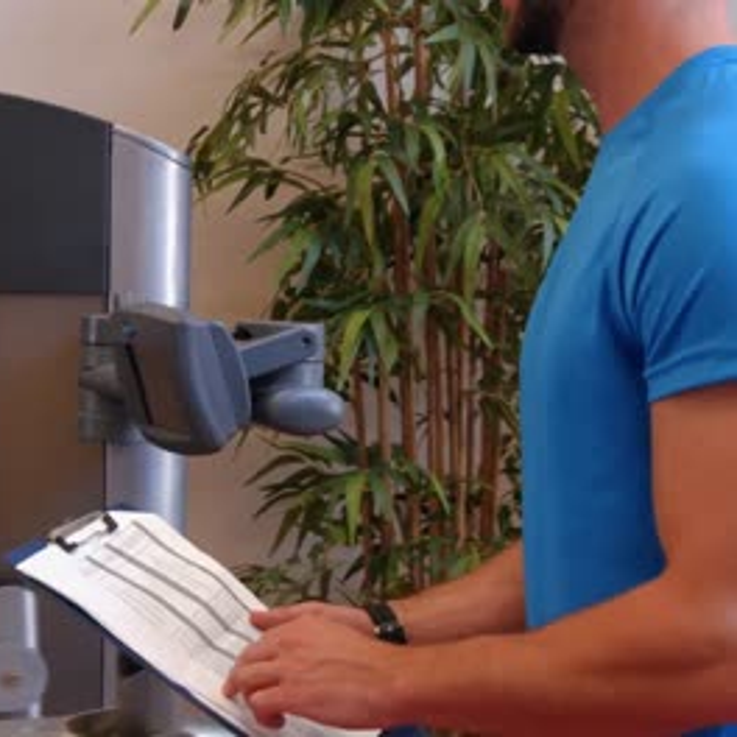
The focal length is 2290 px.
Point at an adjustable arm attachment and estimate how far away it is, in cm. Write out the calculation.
Pixel: (199, 378)
Edges: (79, 378), (339, 397)
Apparent span = sqrt((339 - 79)^2 + (397 - 378)^2) = 261 px
Physical span: about 27.3 cm
Depth = focal length * physical span / apparent span = 2290 * 27.3 / 261 = 239.5 cm
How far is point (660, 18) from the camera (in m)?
2.314
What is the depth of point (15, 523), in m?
3.115
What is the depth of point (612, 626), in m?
2.142
